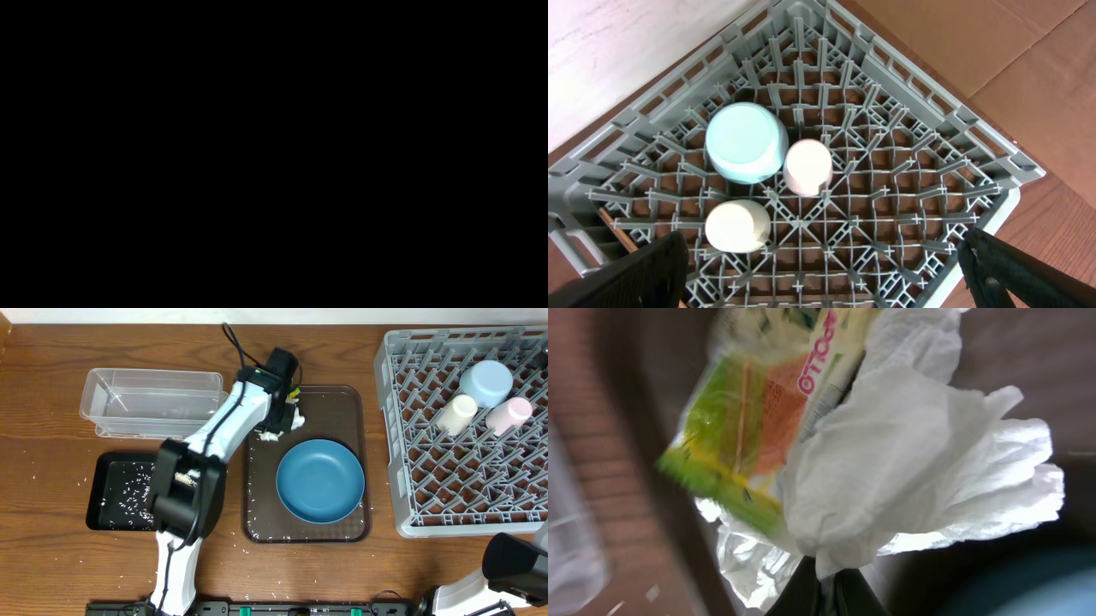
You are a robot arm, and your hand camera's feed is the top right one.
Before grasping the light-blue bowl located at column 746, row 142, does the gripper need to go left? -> Yep
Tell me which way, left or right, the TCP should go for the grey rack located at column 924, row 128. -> Right
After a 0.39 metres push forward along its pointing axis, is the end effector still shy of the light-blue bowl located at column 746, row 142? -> Nope
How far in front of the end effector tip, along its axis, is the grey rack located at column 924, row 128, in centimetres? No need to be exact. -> Around 36 centimetres
